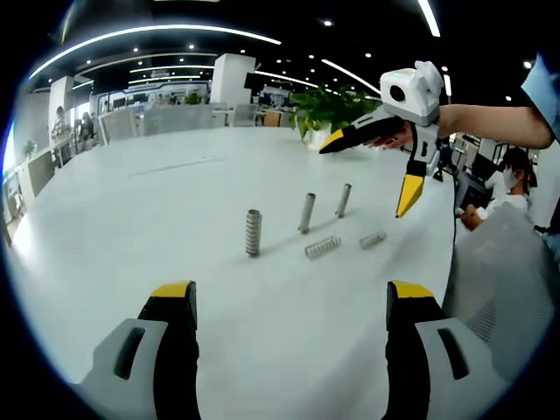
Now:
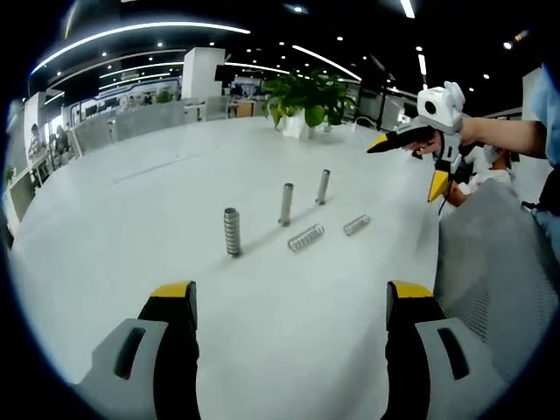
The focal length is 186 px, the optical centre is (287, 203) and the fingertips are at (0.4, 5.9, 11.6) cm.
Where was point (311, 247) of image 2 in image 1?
[327, 256]
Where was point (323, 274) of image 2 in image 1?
[336, 282]
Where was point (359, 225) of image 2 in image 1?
[375, 240]
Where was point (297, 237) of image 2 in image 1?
[314, 245]
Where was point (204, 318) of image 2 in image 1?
[207, 317]
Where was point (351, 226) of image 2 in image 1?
[367, 240]
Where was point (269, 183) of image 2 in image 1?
[291, 192]
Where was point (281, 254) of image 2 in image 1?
[297, 260]
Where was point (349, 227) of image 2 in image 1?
[365, 241]
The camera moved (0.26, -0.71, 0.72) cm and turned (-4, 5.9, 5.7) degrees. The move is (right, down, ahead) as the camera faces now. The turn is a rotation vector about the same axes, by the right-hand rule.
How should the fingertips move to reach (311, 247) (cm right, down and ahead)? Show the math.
Same point in image 1: (327, 256)
Lens distortion: small
Without the rotation = (327, 256) rotated by (4, -5.9, -5.7) degrees = (311, 238)
Disparity in y = 238 - 247 = -9 px, too small to triangulate
Depth ≈ 22.0 cm
Right of the camera = (x - centre x) * depth / focal length = (311 - 287) * 22.0 / 186 = 2.8 cm
Down from the camera = (y - centre y) * depth / focal length = (247 - 203) * 22.0 / 186 = 5.2 cm
From the fingertips = (right, down, depth) - fingertips = (2.8, 5.2, 22.0) - (0.4, 5.9, 11.6) = (2.4, -0.7, 10.4) cm
Between the fingers? no
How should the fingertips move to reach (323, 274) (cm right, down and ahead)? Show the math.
Same point in image 1: (336, 282)
Lens distortion: too large to triangulate
Depth ≈ 18.6 cm
Right of the camera ≈ 3.8 cm
Down from the camera ≈ 7.6 cm
From the fingertips = (right, down, depth) - fingertips = (3.8, 7.6, 18.6) - (0.4, 5.9, 11.6) = (3.4, 1.7, 7.0) cm
Between the fingers? no
